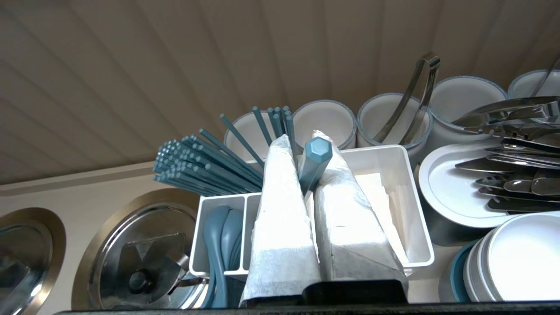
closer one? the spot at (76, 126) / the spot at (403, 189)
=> the spot at (403, 189)
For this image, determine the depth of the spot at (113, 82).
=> 426 millimeters
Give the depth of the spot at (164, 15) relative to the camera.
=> 341 millimeters
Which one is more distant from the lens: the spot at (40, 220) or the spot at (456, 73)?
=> the spot at (40, 220)
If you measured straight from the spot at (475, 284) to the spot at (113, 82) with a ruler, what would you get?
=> 536 millimeters
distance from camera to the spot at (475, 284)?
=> 289 millimeters
